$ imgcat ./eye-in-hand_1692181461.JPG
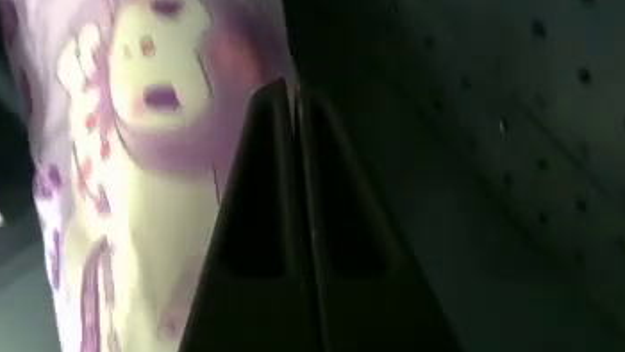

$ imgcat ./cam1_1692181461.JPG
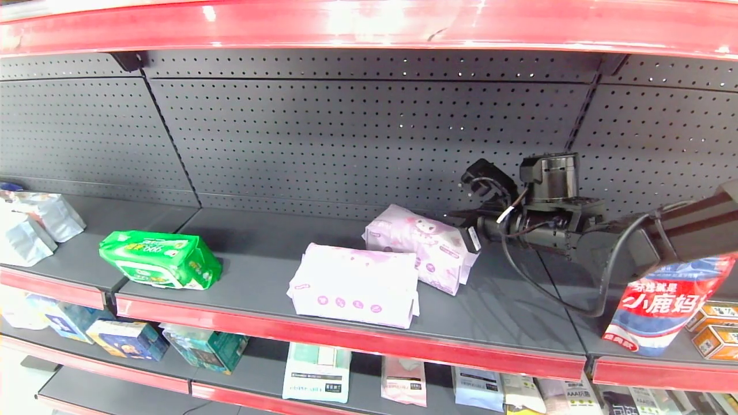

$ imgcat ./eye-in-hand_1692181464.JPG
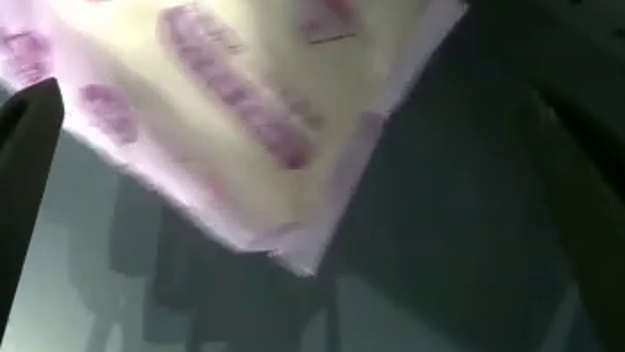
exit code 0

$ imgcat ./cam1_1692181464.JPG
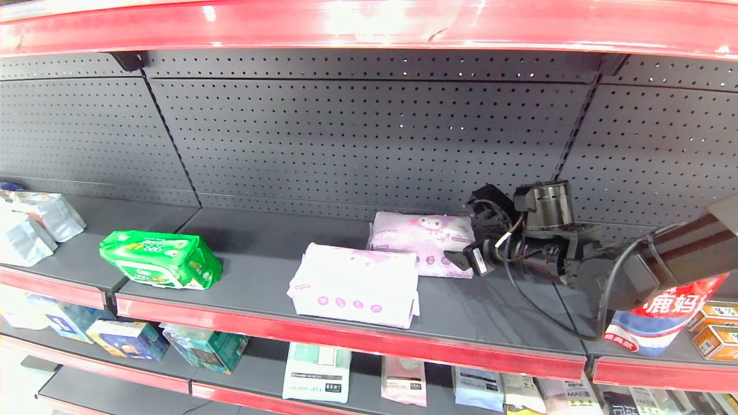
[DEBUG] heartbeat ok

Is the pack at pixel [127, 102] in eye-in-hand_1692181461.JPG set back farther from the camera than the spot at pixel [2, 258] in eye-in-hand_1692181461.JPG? No.
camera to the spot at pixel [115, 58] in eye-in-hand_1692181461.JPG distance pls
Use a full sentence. The depth of the spot at pixel [115, 58] in eye-in-hand_1692181461.JPG is 14.9 centimetres.
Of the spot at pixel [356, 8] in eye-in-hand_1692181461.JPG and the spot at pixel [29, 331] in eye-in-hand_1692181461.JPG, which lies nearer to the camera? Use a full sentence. Comparing the spot at pixel [356, 8] in eye-in-hand_1692181461.JPG and the spot at pixel [29, 331] in eye-in-hand_1692181461.JPG, the smaller distance from the camera belongs to the spot at pixel [29, 331] in eye-in-hand_1692181461.JPG.
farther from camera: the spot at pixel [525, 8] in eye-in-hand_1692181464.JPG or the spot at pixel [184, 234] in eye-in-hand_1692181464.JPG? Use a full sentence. For the spot at pixel [525, 8] in eye-in-hand_1692181464.JPG versus the spot at pixel [184, 234] in eye-in-hand_1692181464.JPG, the deeper object is the spot at pixel [525, 8] in eye-in-hand_1692181464.JPG.
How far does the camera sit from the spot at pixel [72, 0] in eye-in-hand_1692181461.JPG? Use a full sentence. The spot at pixel [72, 0] in eye-in-hand_1692181461.JPG is at a depth of 16.0 centimetres.
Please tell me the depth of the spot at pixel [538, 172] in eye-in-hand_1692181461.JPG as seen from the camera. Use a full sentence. The camera's distance to the spot at pixel [538, 172] in eye-in-hand_1692181461.JPG comes out to 27.9 centimetres.
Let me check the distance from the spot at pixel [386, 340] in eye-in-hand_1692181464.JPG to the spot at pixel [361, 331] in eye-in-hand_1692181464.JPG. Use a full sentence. The distance from the spot at pixel [386, 340] in eye-in-hand_1692181464.JPG to the spot at pixel [361, 331] in eye-in-hand_1692181464.JPG is 1.0 centimetres.
